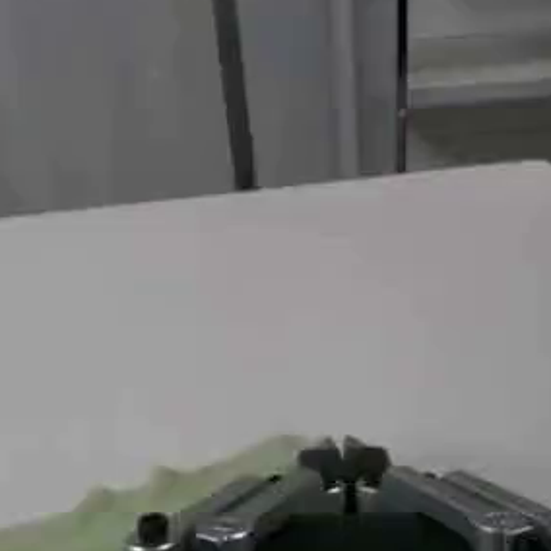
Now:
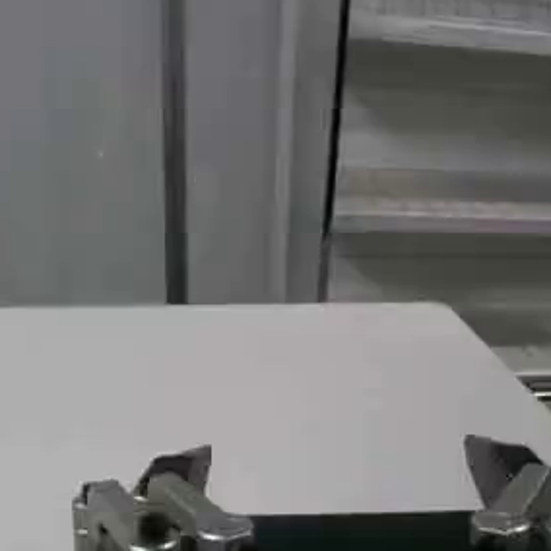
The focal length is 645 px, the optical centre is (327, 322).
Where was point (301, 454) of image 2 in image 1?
[414, 322]
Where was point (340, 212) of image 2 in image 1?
[413, 83]
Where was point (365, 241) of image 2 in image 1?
[439, 116]
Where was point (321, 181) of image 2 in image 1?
[391, 50]
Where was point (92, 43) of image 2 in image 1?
out of view
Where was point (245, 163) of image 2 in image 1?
[305, 48]
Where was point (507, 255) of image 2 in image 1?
out of view
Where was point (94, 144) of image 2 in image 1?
[147, 45]
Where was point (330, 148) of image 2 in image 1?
[400, 8]
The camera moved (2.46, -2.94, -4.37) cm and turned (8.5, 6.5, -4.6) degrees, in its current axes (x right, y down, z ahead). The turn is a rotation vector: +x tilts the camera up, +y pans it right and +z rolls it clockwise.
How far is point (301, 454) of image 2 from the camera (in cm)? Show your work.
In image 1: (414, 322)
Lens distortion: small
Without the rotation = (414, 322) rotated by (-8.5, -6.5, 4.6) degrees = (337, 422)
Disparity in x = 337 − 301 = 36 px
Pixels from centre = 337 − 327 = 10 px
Depth = (focal length × move right − pixels from centre × move ahead) ÷ disparity = (645 × 2.46 − 10 × (-4.37)) ÷ 36 = (1586.7 − (-43.7)) ÷ 36 = 1630.4 ÷ 36 = 45.3 cm
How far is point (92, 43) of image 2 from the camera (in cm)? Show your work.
In image 1: out of view, so can't triangulate
Depth by eye ≈ 164.7 cm
